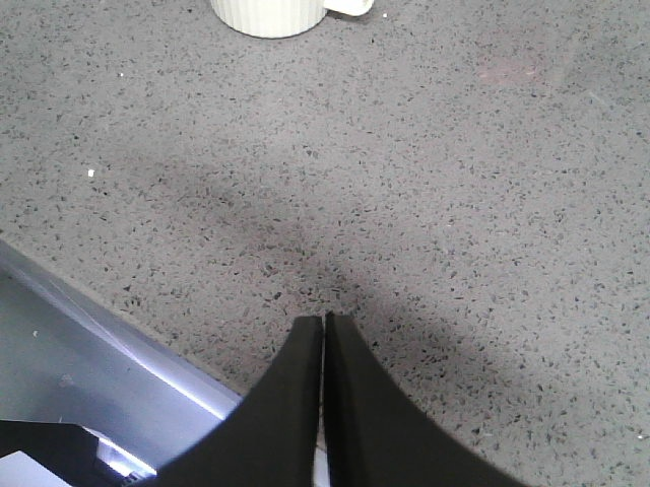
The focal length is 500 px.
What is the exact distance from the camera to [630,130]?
278 mm

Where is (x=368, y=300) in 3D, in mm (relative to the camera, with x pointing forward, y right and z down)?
(221, 21, 31)

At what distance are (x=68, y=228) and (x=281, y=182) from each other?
100mm

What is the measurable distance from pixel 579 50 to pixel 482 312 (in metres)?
0.189

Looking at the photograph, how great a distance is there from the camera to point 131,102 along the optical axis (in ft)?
0.877

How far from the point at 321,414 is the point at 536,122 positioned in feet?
0.772

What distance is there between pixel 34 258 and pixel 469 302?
194 millimetres

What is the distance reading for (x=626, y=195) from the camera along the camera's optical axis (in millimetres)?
256

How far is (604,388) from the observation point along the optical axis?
0.209m

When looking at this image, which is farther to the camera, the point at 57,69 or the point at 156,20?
the point at 156,20

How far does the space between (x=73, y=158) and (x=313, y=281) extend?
0.135m

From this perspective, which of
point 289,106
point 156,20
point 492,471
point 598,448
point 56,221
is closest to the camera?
point 492,471

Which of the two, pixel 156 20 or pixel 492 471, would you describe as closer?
pixel 492 471

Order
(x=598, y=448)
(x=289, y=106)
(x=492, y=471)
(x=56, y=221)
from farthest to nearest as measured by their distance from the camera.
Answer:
1. (x=289, y=106)
2. (x=56, y=221)
3. (x=598, y=448)
4. (x=492, y=471)

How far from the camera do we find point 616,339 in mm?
219

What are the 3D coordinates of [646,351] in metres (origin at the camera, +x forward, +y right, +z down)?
(0.217, 0.140, 0.052)

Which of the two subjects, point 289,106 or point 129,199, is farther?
point 289,106

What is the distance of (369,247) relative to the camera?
0.764ft

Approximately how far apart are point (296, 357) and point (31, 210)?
196mm

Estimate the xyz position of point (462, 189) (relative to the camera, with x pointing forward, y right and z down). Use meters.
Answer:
(0.251, 0.071, -0.021)

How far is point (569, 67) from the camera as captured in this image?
0.978ft

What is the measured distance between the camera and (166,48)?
28.6 cm

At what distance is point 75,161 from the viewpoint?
24.8 centimetres
